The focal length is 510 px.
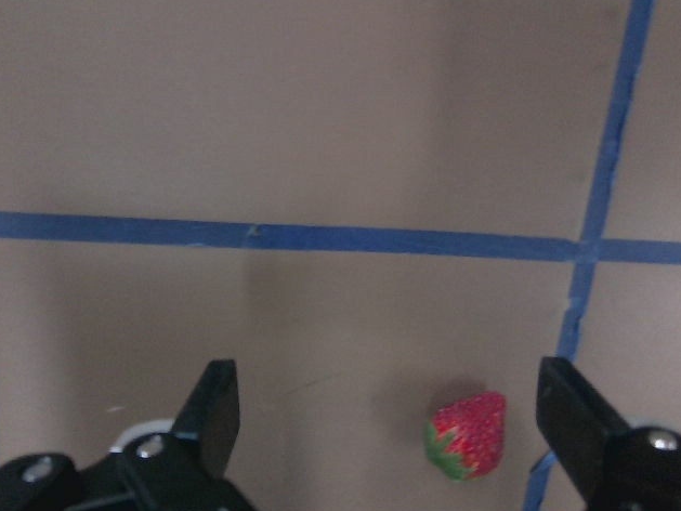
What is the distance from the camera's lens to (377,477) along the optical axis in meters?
0.235

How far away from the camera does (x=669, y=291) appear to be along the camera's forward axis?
0.216m

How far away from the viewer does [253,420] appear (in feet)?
0.729

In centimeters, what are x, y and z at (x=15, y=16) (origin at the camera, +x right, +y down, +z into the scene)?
(-11.0, -8.1, 17.3)

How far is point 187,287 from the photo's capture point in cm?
20.3

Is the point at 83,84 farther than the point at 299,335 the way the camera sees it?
No

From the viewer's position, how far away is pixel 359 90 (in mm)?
185

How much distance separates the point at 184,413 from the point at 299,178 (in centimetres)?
10.2

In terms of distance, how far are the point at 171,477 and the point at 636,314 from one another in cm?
20.4

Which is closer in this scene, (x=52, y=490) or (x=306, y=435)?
(x=52, y=490)

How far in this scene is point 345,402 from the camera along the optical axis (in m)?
0.222

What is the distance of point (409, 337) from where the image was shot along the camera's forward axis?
215 millimetres

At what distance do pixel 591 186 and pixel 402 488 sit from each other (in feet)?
0.521

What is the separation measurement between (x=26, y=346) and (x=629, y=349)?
0.839 ft

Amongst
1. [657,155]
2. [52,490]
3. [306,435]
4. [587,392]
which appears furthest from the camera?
[306,435]

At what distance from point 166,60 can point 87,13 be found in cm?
2.9

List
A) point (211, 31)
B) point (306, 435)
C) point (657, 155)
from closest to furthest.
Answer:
point (211, 31)
point (657, 155)
point (306, 435)

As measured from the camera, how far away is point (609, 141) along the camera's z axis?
0.196 meters

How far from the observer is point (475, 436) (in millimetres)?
219

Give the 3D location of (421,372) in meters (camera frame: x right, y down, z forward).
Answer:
(0.035, 0.051, 0.220)

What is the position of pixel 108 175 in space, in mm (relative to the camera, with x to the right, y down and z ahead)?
(-86, -30, 189)

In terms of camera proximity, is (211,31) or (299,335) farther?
(299,335)

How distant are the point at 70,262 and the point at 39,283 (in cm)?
1.5
